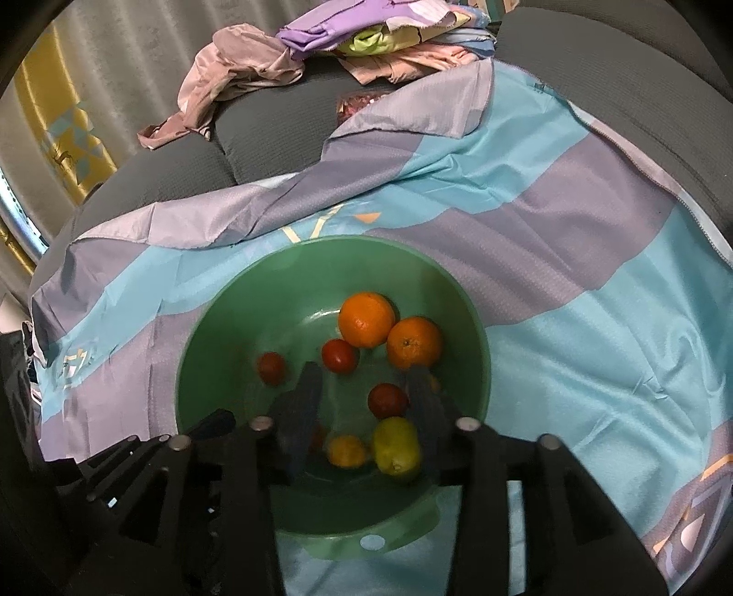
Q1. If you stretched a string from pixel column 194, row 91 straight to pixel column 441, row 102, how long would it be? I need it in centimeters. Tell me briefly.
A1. Between pixel column 194, row 91 and pixel column 441, row 102, the distance is 43.0 cm.

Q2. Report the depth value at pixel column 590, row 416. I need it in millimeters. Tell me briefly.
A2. In this image, the depth of pixel column 590, row 416 is roughly 159 mm.

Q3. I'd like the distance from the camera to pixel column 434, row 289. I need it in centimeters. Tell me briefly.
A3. Pixel column 434, row 289 appears at a camera distance of 18.8 cm.

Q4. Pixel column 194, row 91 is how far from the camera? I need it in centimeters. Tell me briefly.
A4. The z-distance from the camera to pixel column 194, row 91 is 32.7 cm.

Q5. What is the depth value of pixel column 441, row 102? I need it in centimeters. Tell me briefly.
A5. The estimated depth of pixel column 441, row 102 from the camera is 32.9 cm.

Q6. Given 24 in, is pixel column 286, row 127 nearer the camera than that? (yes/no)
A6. Yes.

